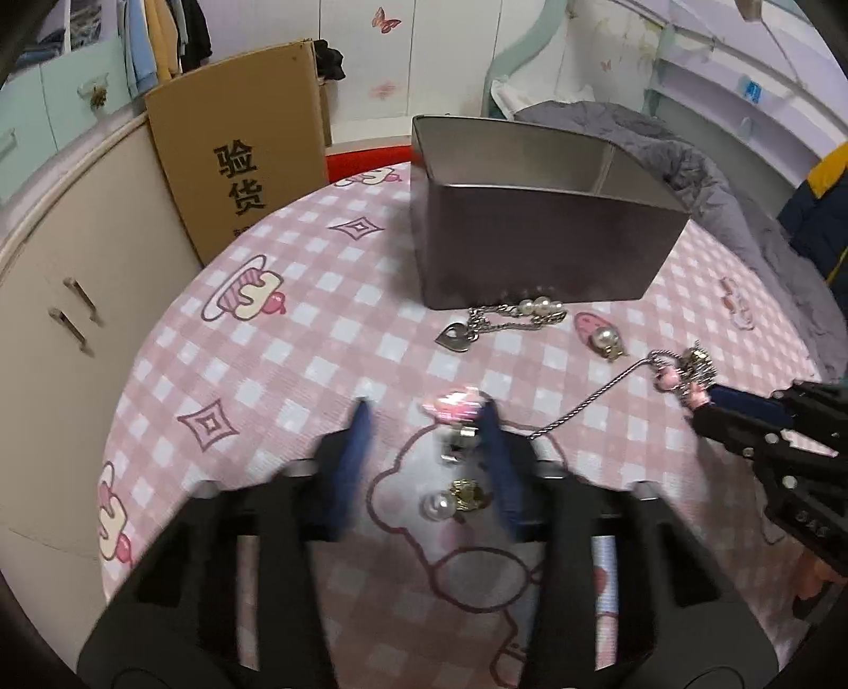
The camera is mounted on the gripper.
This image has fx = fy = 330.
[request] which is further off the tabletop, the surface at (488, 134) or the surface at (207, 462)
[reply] The surface at (488, 134).
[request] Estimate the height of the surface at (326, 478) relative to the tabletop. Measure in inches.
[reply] 1.4 in.
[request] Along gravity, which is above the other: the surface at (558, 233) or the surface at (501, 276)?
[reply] The surface at (558, 233).
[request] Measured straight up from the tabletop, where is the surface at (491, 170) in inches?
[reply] 1.2 in.
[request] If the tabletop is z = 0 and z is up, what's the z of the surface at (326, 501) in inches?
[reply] 1.5 in.
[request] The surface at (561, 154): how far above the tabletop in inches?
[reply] 2.0 in.
